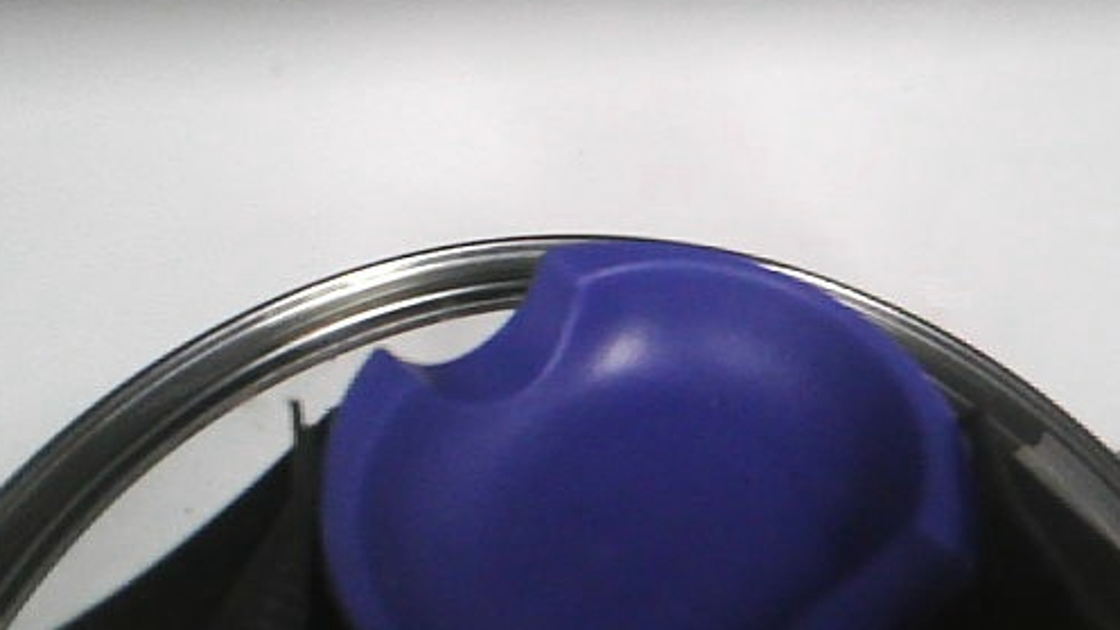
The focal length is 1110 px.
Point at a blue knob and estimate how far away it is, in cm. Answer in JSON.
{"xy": [651, 529], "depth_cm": 10.6}
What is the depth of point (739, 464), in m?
0.111
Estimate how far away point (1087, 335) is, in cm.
51.5
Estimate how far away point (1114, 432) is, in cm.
55.3
